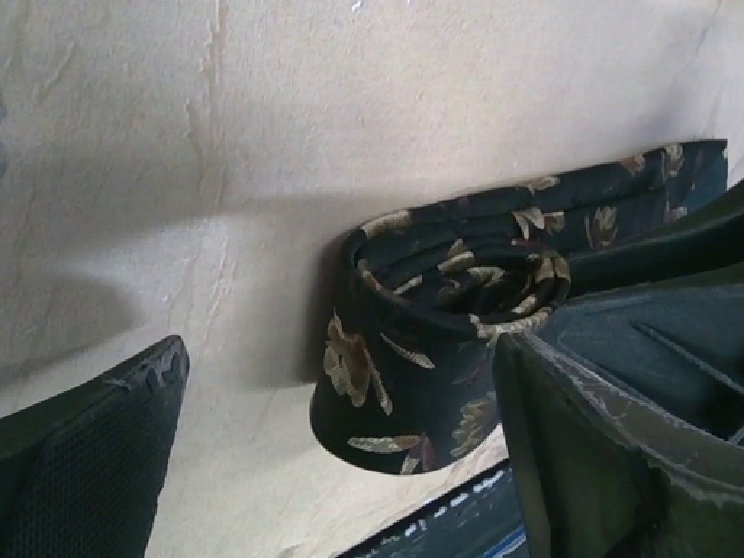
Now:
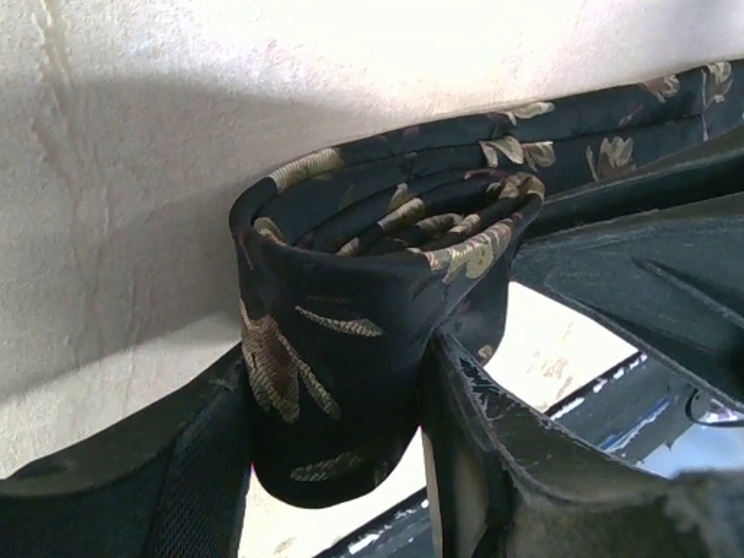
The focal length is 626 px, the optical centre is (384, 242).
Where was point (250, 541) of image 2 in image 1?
[261, 541]
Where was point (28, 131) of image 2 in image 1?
[183, 109]
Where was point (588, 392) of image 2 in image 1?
hidden
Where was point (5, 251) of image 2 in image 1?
[143, 207]
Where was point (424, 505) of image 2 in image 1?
[407, 533]
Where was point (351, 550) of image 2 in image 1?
out of view
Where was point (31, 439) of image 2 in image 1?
hidden
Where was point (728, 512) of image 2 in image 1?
on the gripper
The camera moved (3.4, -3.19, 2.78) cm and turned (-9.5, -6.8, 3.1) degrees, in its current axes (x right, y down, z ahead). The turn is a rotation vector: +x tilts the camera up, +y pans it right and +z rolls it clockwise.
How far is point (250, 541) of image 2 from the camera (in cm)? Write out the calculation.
In image 1: (261, 541)
Lens distortion: small
Corrected for the turn = (261, 541) rotated by (9.5, 6.8, -3.1) degrees = (354, 422)
Shift in y = 422 - 541 = -119 px
Pixels from centre = 422 - 242 = 180 px
Depth = (focal length * move down - pixels from centre * move ahead) / shift = (626 * (-3.19) - 180 * 2.78) / (-119) = (-1996.94 - 500.4) / (-119) = -2497.34 / (-119) = 21.0 cm
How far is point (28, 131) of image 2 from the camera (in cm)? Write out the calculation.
In image 1: (183, 109)
Lens distortion: small
Corrected for the turn = (183, 109) rotated by (9.5, 6.8, -3.1) degrees = (245, 11)
Shift in x = 245 - 28 = 217 px
Pixels from centre = 245 - 384 = -139 px
Depth = (focal length * move right - pixels from centre * move ahead) / shift = (626 * 3.4 - (-139) * 2.78) / 217 = (2128.4 - (-386.42)) / 217 = 2514.82 / 217 = 11.6 cm
